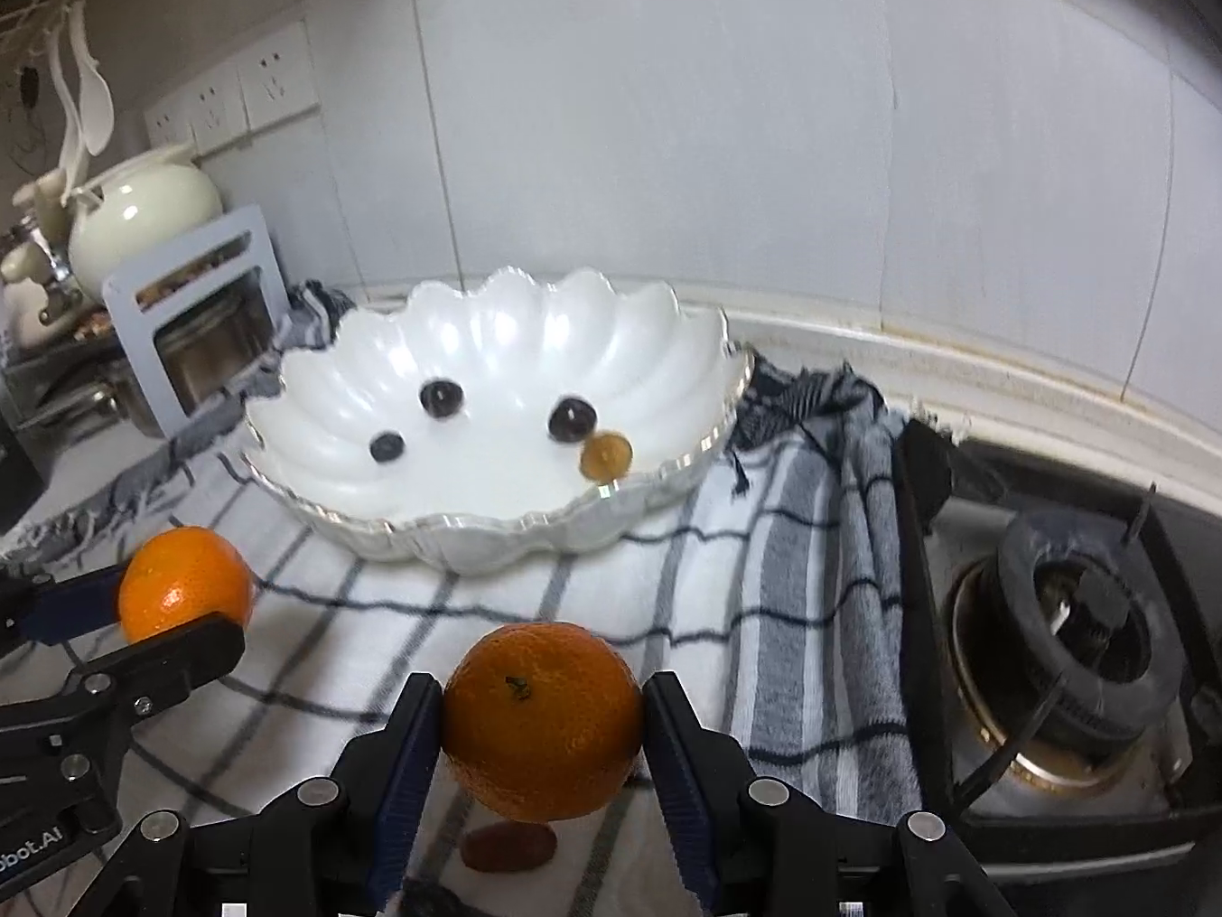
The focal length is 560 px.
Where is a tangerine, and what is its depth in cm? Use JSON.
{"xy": [540, 703], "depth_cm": 10.6}
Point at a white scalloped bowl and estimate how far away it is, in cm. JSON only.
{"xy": [480, 487], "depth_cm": 31.1}
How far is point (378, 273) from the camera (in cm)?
45.8
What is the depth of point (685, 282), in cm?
37.9
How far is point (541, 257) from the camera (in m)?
0.40
